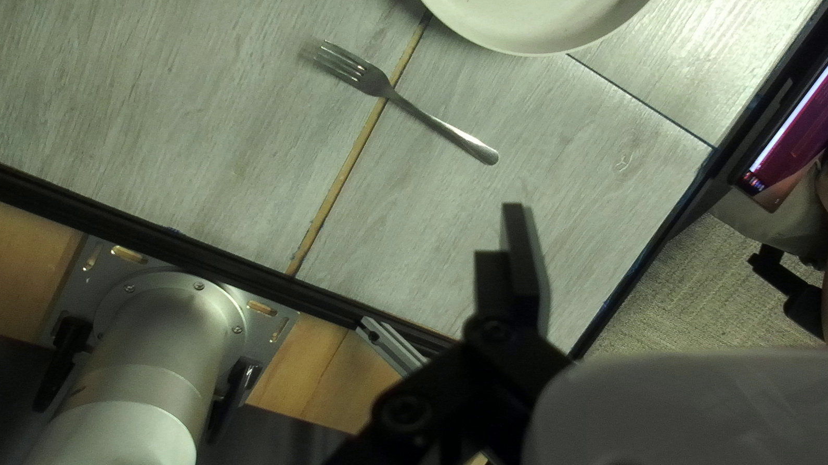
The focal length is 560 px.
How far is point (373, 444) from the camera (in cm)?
9.2
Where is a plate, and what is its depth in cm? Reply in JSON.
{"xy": [534, 2], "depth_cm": 45.9}
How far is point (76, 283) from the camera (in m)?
0.479
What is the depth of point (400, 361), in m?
0.515
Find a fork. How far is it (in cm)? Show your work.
Location: (353, 70)
Endpoints: (318, 49), (498, 154)
Span in pixels = √((498 − 318)² + (154 − 49)²) = 208 px
Actual span ≈ 17.7 cm
Depth = focal length × actual span / span in pixels = 560 × 17.7 / 208 = 47.7 cm
